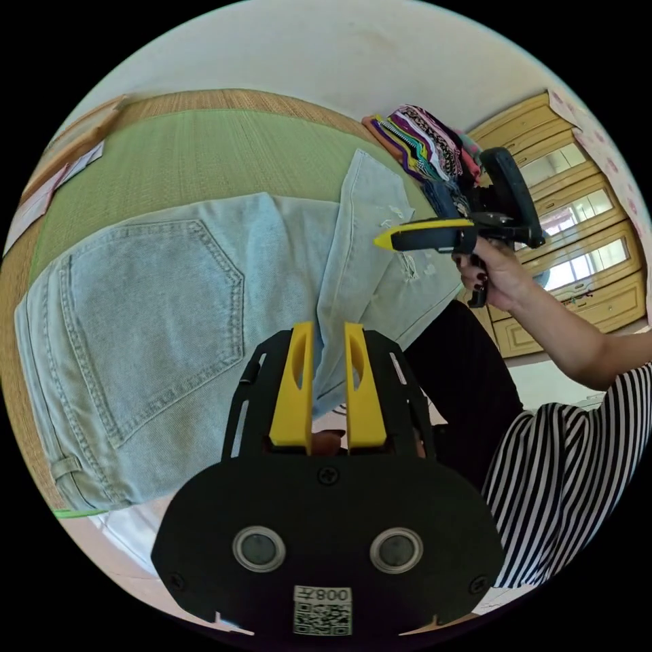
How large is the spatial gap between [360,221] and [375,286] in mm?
121

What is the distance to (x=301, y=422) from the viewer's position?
0.068 metres

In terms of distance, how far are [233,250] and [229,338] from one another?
97 millimetres

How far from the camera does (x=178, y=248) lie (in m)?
0.149

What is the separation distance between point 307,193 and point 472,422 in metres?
0.573

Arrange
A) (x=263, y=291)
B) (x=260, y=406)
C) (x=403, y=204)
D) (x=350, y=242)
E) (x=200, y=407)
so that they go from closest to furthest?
(x=260, y=406)
(x=200, y=407)
(x=263, y=291)
(x=350, y=242)
(x=403, y=204)

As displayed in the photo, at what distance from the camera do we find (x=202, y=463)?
0.431 ft

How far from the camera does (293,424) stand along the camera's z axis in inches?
2.62

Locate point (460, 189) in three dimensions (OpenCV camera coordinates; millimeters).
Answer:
(864, -949, 860)

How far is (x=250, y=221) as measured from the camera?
0.187 meters

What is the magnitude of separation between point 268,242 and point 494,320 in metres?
1.863

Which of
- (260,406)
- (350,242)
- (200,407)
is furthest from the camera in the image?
(350,242)

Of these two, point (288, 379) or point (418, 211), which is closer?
point (288, 379)

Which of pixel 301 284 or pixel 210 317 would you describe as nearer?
pixel 210 317

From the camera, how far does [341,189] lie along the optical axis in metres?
0.354

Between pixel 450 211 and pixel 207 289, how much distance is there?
102.1 cm

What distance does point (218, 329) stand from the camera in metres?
0.173

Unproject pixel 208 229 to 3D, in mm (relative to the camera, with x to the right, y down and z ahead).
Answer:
(-133, -114, 166)

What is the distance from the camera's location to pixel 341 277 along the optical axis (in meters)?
0.249

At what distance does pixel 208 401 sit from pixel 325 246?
0.774 ft

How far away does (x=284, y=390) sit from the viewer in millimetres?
79

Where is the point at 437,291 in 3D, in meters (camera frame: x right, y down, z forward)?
(0.258, -0.101, 0.411)

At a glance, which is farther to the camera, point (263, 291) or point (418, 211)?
point (418, 211)
